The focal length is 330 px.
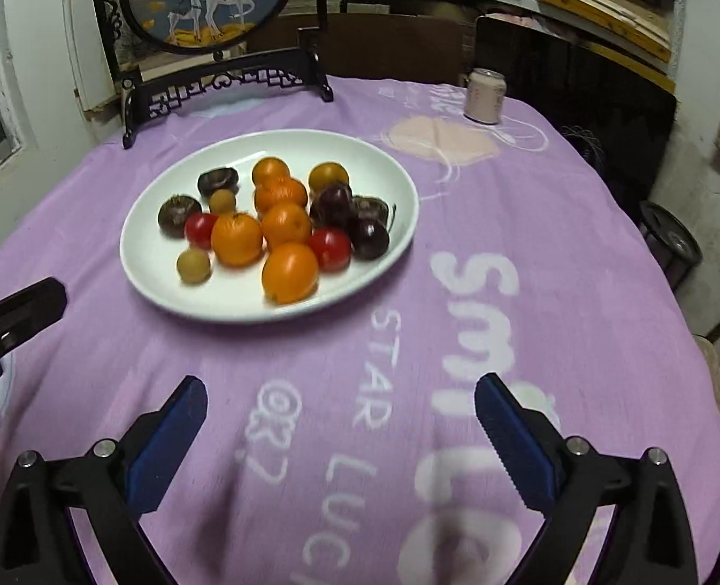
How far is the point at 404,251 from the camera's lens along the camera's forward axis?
0.863ft

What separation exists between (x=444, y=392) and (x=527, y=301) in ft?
0.337

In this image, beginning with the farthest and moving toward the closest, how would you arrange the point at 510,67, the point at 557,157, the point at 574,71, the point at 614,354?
the point at 510,67, the point at 574,71, the point at 557,157, the point at 614,354

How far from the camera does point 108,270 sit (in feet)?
0.768

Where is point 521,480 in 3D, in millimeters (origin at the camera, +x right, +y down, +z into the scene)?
(46, 52, 73)

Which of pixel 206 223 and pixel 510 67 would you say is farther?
pixel 510 67

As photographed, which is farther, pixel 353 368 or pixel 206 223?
pixel 206 223

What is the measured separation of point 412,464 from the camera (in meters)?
0.159

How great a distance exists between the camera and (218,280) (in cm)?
22.9

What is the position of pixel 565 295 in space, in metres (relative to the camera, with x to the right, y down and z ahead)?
(0.170, 0.003, 0.233)

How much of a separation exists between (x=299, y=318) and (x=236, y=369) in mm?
55

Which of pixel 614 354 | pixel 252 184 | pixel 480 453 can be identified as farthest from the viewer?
pixel 252 184

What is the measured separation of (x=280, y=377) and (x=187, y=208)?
6.67 inches

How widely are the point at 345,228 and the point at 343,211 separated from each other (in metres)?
0.017

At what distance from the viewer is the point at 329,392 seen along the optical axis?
0.186m

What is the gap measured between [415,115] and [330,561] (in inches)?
21.71

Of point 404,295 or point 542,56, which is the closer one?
point 404,295

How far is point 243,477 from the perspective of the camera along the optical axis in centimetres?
14.9

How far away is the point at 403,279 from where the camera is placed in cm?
24.3

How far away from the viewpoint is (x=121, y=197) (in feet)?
1.026

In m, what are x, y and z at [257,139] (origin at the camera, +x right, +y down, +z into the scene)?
(-0.114, -0.172, 0.329)

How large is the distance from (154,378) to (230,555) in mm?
122

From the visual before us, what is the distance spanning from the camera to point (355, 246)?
230 mm
